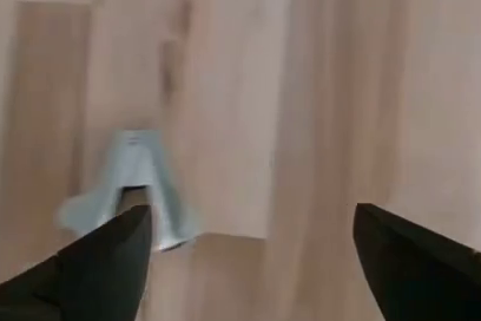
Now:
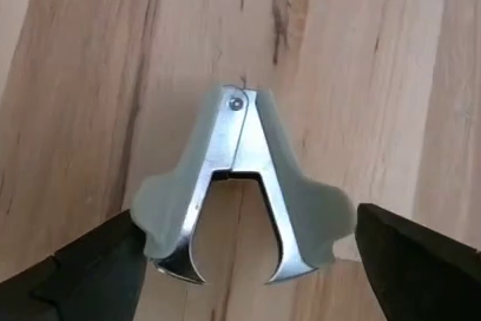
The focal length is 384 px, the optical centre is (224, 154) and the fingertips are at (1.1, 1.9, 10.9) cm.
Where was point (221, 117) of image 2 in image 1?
[123, 152]
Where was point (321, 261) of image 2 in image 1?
[187, 236]
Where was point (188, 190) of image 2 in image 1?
[102, 200]
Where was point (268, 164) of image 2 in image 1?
[155, 179]
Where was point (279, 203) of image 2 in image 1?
[161, 202]
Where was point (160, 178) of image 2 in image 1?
[80, 198]
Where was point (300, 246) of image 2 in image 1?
[172, 228]
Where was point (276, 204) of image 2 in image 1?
[159, 203]
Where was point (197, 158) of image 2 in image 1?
[109, 180]
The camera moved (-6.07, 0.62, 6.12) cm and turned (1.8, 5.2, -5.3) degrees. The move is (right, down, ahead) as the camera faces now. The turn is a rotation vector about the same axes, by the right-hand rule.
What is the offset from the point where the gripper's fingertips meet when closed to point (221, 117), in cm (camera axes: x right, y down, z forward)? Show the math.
In image 1: (123, 152)
Lens distortion: small
Without the rotation = (123, 152) rotated by (-1.8, -5.2, 5.3) degrees = (85, 153)
Shift in x = 85 - 221 = -136 px
Pixels from centre = 85 - 224 = -139 px
Depth = (focal length · move right - pixels from centre · move ahead) / shift = (384 · (-6.07) - (-139) · 6.12) / (-136) = (-2330.88 - (-850.68)) / (-136) = -1480.2 / (-136) = 10.9 cm
Right of the camera = (x - centre x) · depth / focal length = (221 - 224) · 10.9 / 384 = -0.1 cm
Down from the camera = (y - centre y) · depth / focal length = (117 - 154) · 10.9 / 384 = -1.1 cm
From the fingertips = (right, down, depth) - fingertips = (-0.1, -1.1, 10.9) - (1.1, 1.9, 10.9) = (-1.2, -3.0, 0.0) cm
Between the fingers? no
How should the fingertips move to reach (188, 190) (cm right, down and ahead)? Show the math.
In image 1: (102, 200)
Lens distortion: small
Without the rotation = (102, 200) rotated by (-1.8, -5.2, 5.3) degrees = (57, 201)
Shift in x = 57 - 188 = -131 px
Pixels from centre = 57 - 224 = -167 px
Depth = (focal length · move right - pixels from centre · move ahead) / shift = (384 · (-6.07) - (-167) · 6.12) / (-131) = (-2330.88 - (-1022.04)) / (-131) = -1308.84 / (-131) = 10.0 cm
Right of the camera = (x - centre x) · depth / focal length = (188 - 224) · 10.0 / 384 = -0.9 cm
Down from the camera = (y - centre y) · depth / focal length = (190 - 154) · 10.0 / 384 = 0.9 cm
From the fingertips = (right, down, depth) - fingertips = (-0.9, 0.9, 10.0) - (1.1, 1.9, 10.9) = (-2.0, -1.0, -0.9) cm
Between the fingers? maybe
